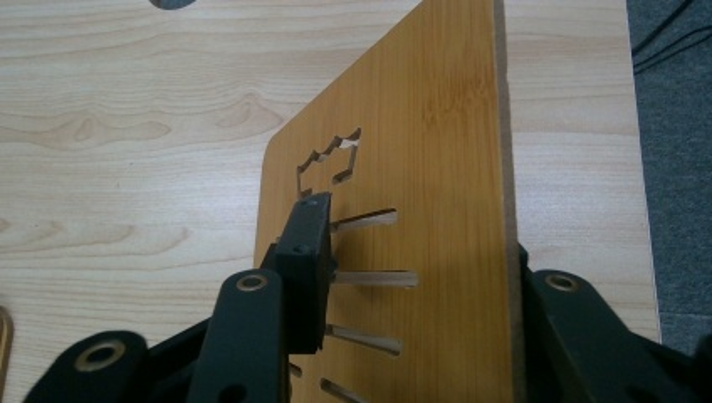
**If I drew a straight line from the spot at (32, 323) to the spot at (573, 89), how long would it be in inches? Round it.**
roughly 12 in

**How far does the spot at (148, 229) sit from the spot at (536, 125) in inches? Round it.**
roughly 8 in

**is the spot at (79, 249) further away than 10 in from cam**
no

**Say the depth of the spot at (148, 229). In inches, please. Round it.**
roughly 8 in

**What's the depth to the spot at (536, 125) in inches? Round it.**
roughly 7 in

**Tell me the distance between the camera and the spot at (573, 89). In inches, please. Round it.**
roughly 7 in

**Which is at less depth: the spot at (32, 323) or the spot at (590, 249)?**
the spot at (590, 249)

**Depth estimate for the spot at (49, 314), please. In inches, please. Round it.**
roughly 8 in

